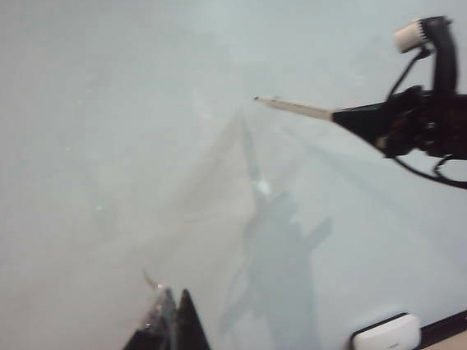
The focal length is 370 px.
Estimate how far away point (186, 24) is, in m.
0.499
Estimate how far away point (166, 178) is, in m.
0.528
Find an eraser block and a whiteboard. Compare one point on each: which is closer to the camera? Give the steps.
Eraser block: at (386, 332), depth ~ 65.3 cm
Whiteboard: at (65, 120), depth ~ 48.1 cm
Compare the depths: 48.1 < 65.3
Answer: whiteboard
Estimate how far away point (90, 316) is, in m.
0.532
